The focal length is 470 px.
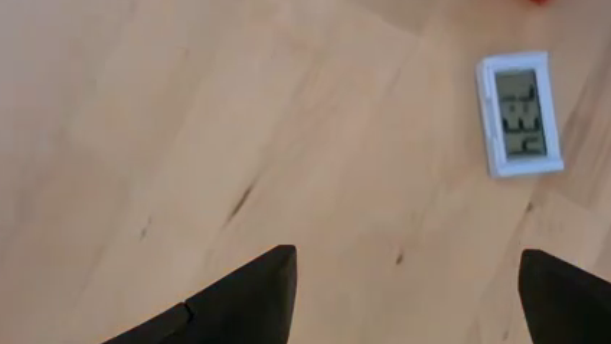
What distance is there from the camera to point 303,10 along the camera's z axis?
10.04 inches

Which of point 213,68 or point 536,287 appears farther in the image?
point 213,68

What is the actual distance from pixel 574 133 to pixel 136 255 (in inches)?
9.55

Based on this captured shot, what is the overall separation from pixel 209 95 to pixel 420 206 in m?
0.125

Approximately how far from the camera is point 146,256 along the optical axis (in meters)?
0.249

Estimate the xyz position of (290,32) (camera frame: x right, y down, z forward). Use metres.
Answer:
(-0.007, -0.075, 0.254)

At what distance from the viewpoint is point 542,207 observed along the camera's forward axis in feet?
0.784

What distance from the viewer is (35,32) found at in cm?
26.2

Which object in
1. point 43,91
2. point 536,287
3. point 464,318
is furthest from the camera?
point 43,91

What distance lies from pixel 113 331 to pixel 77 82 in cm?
12.9

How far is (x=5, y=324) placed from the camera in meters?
0.250

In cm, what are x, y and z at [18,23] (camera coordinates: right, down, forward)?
(-14.7, -7.7, 26.2)

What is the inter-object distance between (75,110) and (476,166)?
21.2 cm

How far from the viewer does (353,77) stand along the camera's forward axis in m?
0.251

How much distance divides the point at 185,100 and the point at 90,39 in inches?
2.31

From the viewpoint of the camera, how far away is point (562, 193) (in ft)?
0.784

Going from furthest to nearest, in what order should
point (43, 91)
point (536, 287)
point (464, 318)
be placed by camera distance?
1. point (43, 91)
2. point (464, 318)
3. point (536, 287)

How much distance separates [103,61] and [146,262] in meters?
0.107

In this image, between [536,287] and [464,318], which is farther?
[464,318]

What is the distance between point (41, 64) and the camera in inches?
10.23

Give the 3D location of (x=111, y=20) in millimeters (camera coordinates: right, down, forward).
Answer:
(-100, -79, 260)

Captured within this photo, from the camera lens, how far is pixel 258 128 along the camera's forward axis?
251mm

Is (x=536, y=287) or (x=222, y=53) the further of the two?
(x=222, y=53)
